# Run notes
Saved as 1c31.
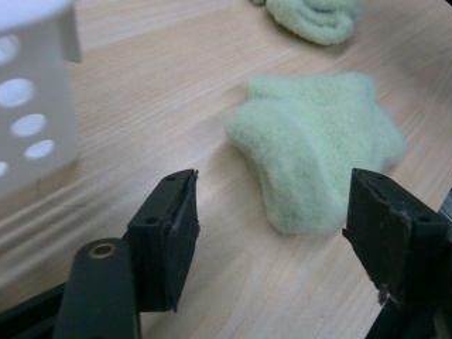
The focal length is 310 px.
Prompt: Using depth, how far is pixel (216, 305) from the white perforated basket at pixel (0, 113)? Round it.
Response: 10 centimetres

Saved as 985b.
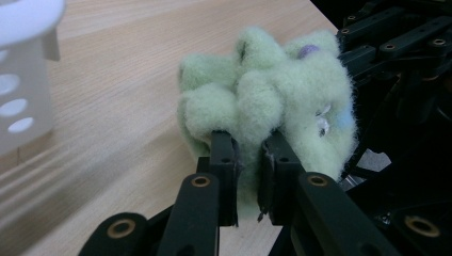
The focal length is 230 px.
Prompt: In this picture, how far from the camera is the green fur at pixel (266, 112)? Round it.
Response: 8 centimetres

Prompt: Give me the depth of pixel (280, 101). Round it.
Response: 8 centimetres

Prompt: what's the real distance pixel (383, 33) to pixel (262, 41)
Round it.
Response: 13 centimetres

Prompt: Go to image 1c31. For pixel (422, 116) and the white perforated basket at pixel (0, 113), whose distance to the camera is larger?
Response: pixel (422, 116)

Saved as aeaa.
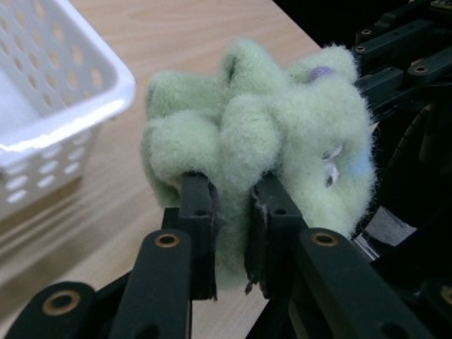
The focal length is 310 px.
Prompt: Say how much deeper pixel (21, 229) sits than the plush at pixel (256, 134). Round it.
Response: 7 centimetres

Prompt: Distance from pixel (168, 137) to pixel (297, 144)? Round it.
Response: 4 centimetres

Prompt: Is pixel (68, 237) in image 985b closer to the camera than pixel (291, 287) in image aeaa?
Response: no

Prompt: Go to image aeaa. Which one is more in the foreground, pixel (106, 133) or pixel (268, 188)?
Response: pixel (268, 188)

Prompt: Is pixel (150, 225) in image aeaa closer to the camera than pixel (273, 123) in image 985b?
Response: no

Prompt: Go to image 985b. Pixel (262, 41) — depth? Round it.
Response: 9 centimetres

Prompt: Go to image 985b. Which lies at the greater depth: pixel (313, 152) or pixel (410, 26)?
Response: pixel (410, 26)

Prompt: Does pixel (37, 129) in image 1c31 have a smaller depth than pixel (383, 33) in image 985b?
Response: yes

